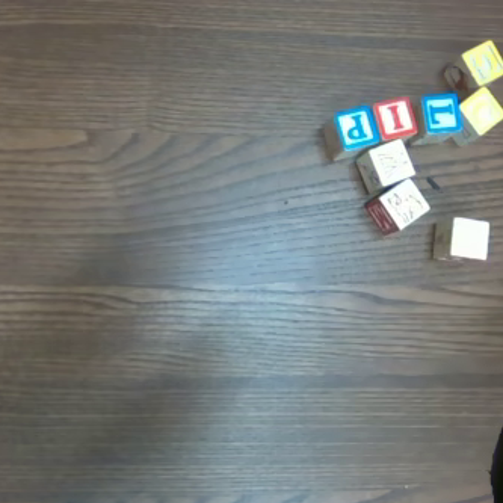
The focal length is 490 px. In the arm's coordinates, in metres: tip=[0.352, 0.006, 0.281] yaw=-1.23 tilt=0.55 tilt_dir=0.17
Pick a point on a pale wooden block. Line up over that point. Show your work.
Pale wooden block: pixel (384, 163)
Spot straight below the gripper: (187, 348)
Error right in the picture ~ 0.147 m
Error up in the picture ~ 0.143 m
Picture right, in the arm's axes = (cos(yaw), sin(yaw)) = (cos(-1.23), sin(-1.23)) = (0.334, -0.942)
Picture up, in the arm's axes = (-sin(yaw), cos(yaw)) = (0.942, 0.334)
Move = error right * picture right + error up * picture up = 0.147 * (0.334, -0.942) + 0.143 * (0.942, 0.334) = (0.184, -0.091) m
Goal = tip + move = (0.352, 0.006) + (0.184, -0.091) = (0.536, -0.085) m
Distance to move = sqrt(0.184**2 + (-0.091)**2) = 0.205 m
Lined up to begin with (within 0.02 m)? 0.205 >= 0.02, so no
